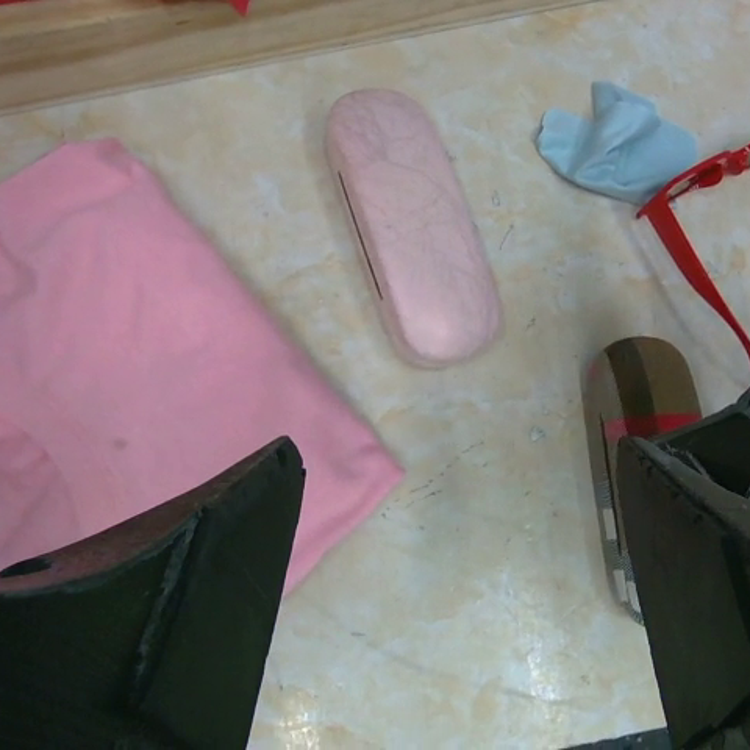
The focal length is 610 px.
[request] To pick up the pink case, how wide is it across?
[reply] 6.3 cm
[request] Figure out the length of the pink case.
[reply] 15.6 cm
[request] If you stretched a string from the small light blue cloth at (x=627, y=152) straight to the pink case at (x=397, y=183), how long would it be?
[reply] 16.6 cm
